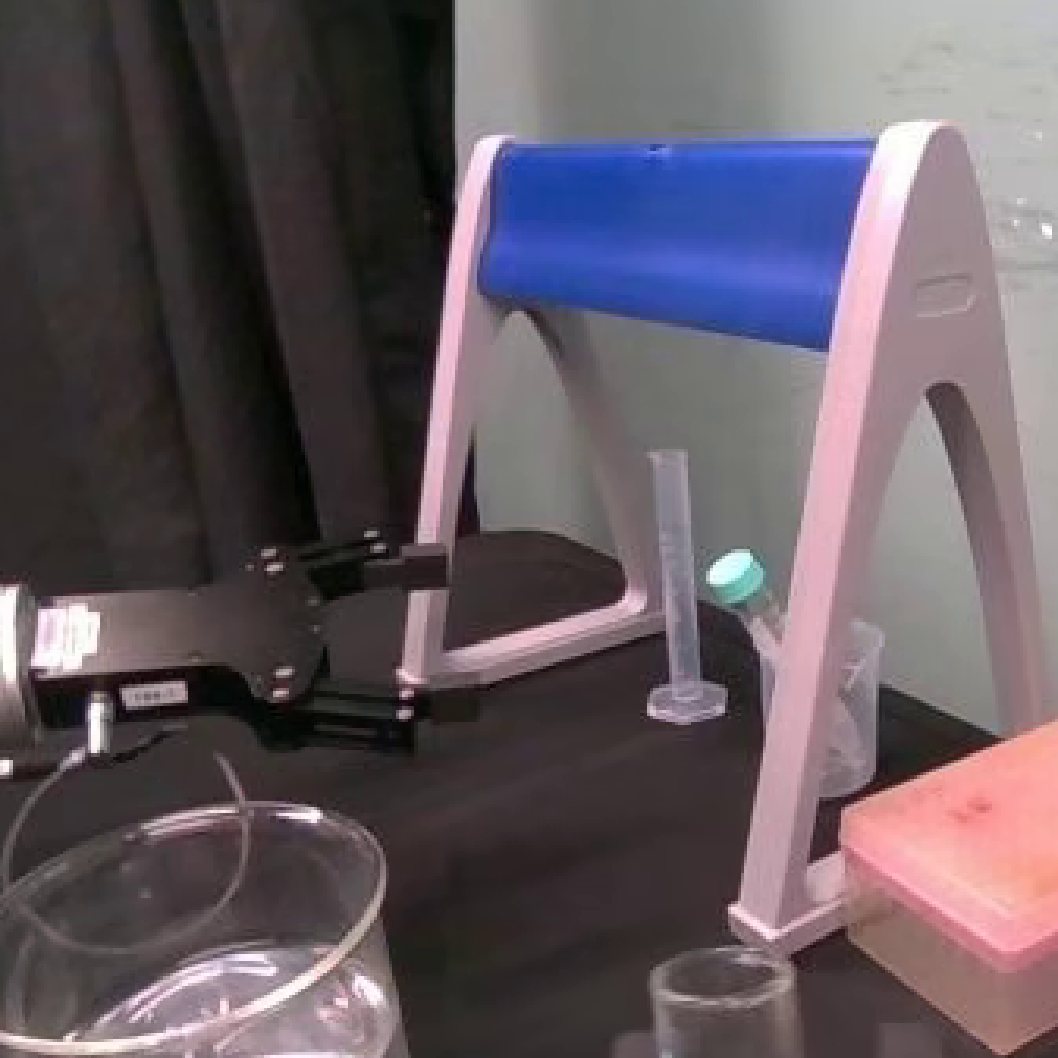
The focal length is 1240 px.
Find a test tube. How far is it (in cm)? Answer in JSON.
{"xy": [679, 701], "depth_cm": 63.1}
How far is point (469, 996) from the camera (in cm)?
43.7
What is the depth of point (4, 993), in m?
0.278
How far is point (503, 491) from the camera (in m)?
1.549
